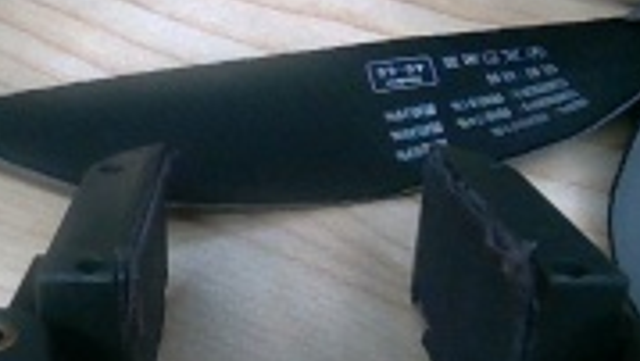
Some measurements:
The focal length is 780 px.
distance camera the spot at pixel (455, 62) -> 5.2 in
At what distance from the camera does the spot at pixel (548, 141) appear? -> 4.9 in
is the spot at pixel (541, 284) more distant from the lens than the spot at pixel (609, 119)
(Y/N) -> N
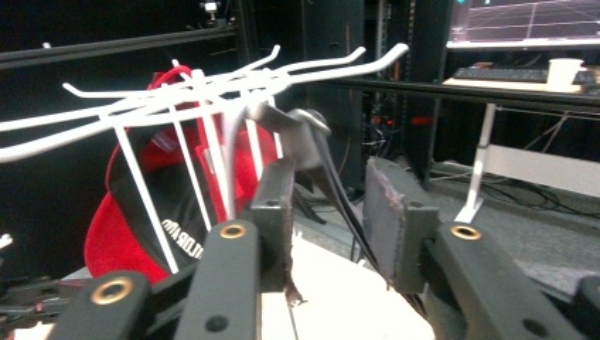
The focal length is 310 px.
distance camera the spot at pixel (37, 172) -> 38.3 in
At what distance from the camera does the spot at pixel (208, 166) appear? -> 10.4 in
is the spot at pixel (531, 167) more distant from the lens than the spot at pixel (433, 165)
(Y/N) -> N
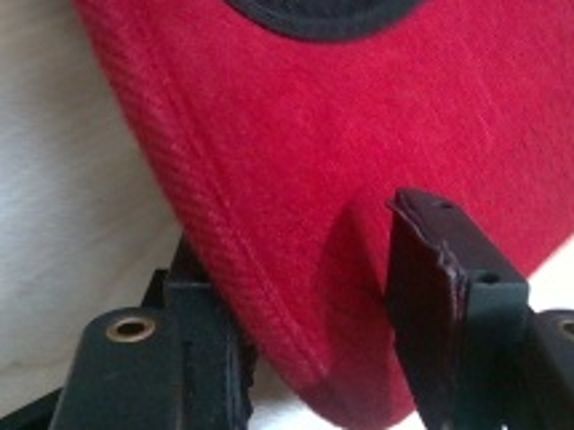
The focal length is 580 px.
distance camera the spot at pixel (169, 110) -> 3.5 in
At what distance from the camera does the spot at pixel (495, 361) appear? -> 3.0 in
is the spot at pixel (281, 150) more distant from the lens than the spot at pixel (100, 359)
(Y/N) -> Y
